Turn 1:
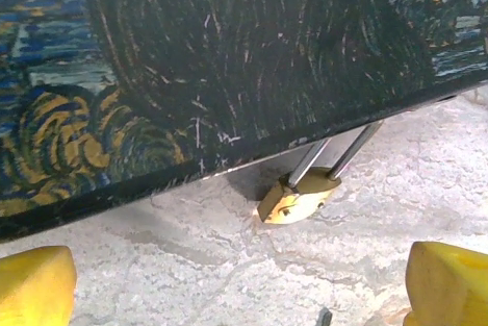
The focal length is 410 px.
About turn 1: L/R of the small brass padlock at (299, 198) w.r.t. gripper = right
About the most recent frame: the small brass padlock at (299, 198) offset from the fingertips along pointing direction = 6.6 centimeters
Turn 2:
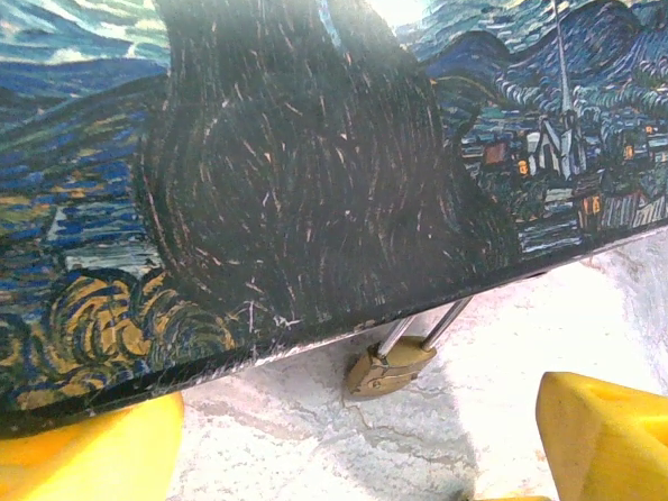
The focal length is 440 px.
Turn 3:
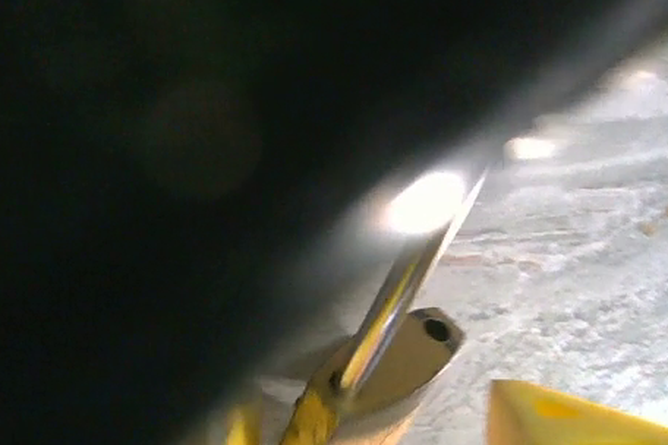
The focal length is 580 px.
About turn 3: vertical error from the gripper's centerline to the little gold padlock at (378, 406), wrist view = up 0.3 centimeters
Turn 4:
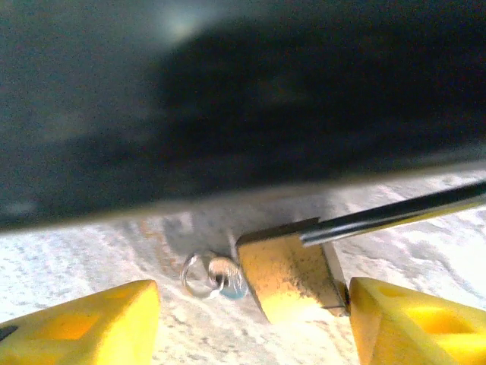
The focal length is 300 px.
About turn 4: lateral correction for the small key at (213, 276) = left
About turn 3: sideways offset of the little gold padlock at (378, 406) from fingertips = right 0.1 centimeters
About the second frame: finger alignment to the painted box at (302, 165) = left 1.0 centimeters and up 4.8 centimeters
